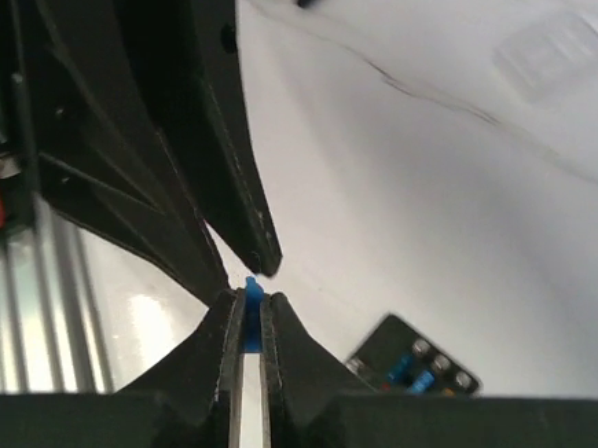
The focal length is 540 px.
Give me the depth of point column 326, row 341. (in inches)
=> 14.2
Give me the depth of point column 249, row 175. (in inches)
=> 6.9
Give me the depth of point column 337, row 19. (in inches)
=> 18.3
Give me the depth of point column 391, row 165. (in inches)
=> 15.7
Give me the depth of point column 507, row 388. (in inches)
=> 12.8
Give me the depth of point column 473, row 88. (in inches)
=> 16.1
